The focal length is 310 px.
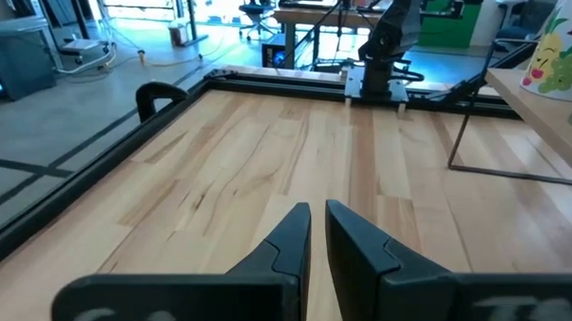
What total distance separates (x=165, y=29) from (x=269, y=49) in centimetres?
334.7

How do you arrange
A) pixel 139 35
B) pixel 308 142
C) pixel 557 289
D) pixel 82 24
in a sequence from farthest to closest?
pixel 139 35, pixel 82 24, pixel 308 142, pixel 557 289

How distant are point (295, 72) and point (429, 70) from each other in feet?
9.79

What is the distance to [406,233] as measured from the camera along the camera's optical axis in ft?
1.11

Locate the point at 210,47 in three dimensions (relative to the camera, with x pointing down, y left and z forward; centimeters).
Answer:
(-150.3, 100.2, 405.4)

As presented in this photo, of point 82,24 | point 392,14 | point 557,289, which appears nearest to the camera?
point 557,289

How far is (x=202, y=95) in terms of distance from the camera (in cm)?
65.5

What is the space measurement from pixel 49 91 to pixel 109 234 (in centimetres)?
327.3

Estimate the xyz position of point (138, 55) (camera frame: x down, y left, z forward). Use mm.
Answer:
(-1302, 1814, 3754)

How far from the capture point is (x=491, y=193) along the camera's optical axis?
0.40m

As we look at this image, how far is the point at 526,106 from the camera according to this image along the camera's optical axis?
0.891 ft

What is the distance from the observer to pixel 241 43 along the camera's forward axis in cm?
422.0

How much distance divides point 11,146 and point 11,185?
1.724ft

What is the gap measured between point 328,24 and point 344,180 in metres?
1.55

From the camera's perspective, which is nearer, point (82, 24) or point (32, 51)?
point (32, 51)

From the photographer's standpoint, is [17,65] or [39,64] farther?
[39,64]

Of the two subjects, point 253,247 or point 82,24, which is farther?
point 82,24

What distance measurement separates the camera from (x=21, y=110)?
2.48 meters

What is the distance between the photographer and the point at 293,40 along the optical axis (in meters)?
1.92

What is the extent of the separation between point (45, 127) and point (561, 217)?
2843mm

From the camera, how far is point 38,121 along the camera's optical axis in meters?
2.33

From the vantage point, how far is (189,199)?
0.38 meters

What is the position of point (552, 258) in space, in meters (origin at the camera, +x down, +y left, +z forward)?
(0.103, -0.280, 0.315)
